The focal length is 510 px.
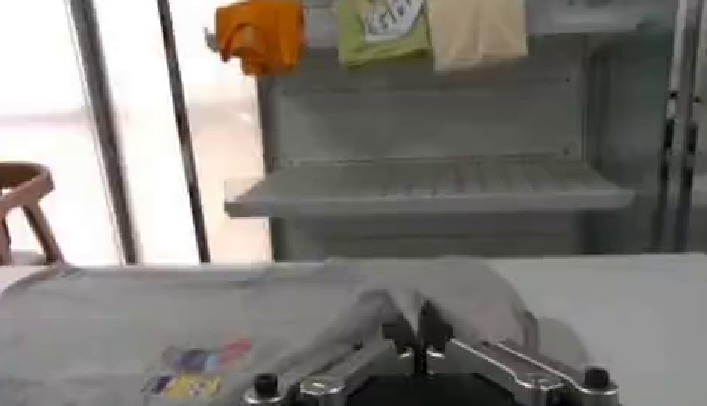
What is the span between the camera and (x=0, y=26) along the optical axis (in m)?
1.92

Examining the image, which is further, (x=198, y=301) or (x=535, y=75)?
(x=535, y=75)

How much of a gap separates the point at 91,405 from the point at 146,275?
254 mm

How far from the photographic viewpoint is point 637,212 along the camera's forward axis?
1025mm

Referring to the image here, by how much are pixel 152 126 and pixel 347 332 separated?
5.383 ft

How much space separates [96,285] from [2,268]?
173 millimetres

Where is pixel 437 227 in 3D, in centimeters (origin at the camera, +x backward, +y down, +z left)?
(-146.3, 7.2, -24.8)

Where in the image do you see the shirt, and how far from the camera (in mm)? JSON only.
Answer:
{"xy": [137, 345], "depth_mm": 450}

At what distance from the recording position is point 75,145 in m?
1.97

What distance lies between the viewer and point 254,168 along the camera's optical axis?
5.825 feet

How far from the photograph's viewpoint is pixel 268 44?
107.1 centimetres

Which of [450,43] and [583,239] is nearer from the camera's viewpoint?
[450,43]

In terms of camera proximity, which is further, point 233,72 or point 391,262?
point 233,72

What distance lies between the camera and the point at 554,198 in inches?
41.07

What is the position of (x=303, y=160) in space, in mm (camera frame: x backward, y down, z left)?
(-1523, -124, 144)

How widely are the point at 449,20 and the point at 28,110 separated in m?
1.69

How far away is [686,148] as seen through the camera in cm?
88.4

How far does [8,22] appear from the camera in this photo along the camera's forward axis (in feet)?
6.25
